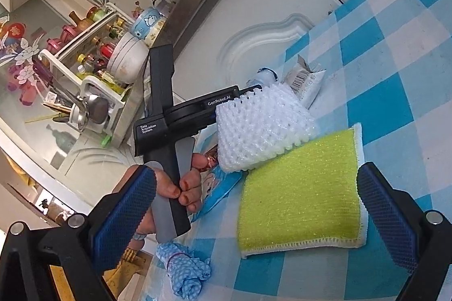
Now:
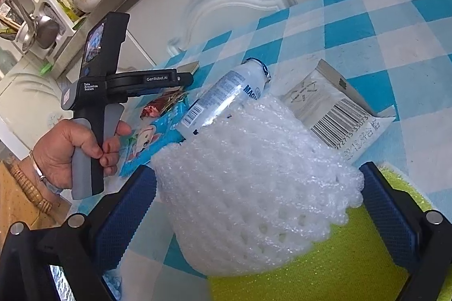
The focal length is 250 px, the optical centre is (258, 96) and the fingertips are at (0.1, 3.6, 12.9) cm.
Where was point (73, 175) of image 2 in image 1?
[155, 219]
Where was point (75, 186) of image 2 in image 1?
[158, 229]
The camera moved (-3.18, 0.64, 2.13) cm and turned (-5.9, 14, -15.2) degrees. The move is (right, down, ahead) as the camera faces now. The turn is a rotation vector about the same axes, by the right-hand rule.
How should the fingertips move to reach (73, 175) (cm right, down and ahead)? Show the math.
Match in image 1: (155, 219)
Lens distortion: too large to triangulate
Depth by eye ≈ 20.3 cm
Right of the camera ≈ -19.9 cm
Down from the camera ≈ 8.5 cm
Offset = (right, down, depth) − fingertips = (-19.9, 8.5, 20.3) − (0.1, 3.6, 12.9) = (-20.0, 4.9, 7.4) cm
Between the fingers? no
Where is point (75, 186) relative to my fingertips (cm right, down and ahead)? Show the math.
Match in image 1: (158, 229)
Lens distortion: too large to triangulate
Depth by eye ≈ 20.1 cm
Right of the camera ≈ -19.7 cm
Down from the camera ≈ 9.6 cm
Offset = (right, down, depth) − fingertips = (-19.7, 9.6, 20.1) − (0.1, 3.6, 12.9) = (-19.8, 6.0, 7.2) cm
Between the fingers? no
